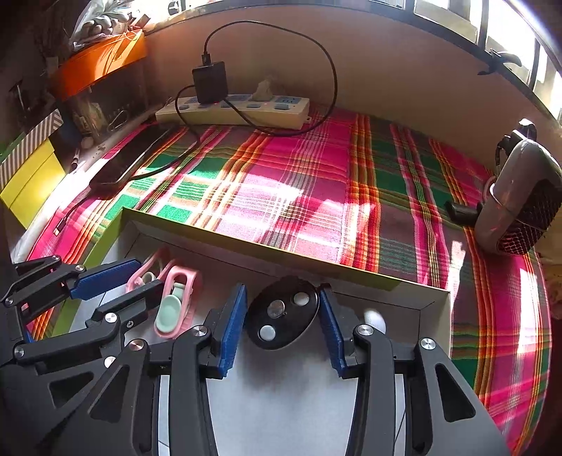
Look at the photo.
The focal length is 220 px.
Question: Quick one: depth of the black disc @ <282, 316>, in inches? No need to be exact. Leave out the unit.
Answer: 4

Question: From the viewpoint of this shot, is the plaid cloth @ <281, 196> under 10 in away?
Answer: yes

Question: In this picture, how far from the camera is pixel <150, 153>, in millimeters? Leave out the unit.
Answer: 241

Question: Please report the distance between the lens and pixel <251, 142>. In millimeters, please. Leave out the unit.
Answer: 243

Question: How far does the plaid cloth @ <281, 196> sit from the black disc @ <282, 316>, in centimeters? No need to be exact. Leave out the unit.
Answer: 11

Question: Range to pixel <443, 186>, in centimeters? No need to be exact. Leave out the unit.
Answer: 21

